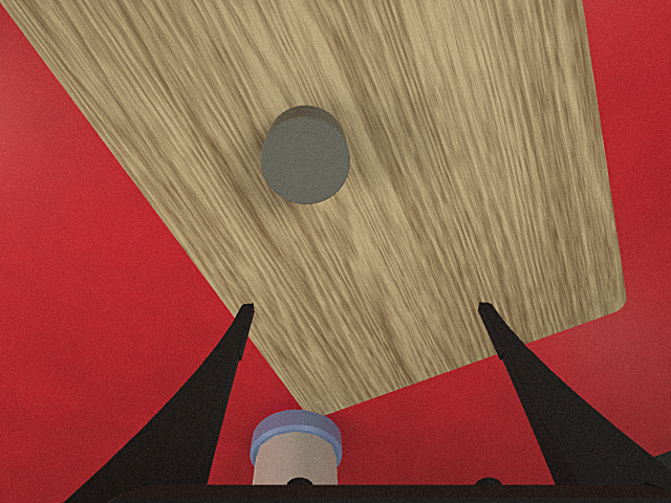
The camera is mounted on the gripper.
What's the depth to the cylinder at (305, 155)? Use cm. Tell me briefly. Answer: The cylinder at (305, 155) lies at roughly 24.9cm from the camera.
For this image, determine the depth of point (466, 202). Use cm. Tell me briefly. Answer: Point (466, 202) lies at roughly 30.9cm from the camera.
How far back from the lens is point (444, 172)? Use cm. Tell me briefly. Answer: Point (444, 172) has a depth from the camera of 29.7cm.
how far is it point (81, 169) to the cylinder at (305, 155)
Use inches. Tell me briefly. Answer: The segment joining point (81, 169) and the cylinder at (305, 155) has a length of 6.3in.
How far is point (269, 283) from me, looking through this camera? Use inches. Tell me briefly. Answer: The camera is separated from point (269, 283) by 13.2in.
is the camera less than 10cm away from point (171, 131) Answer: No
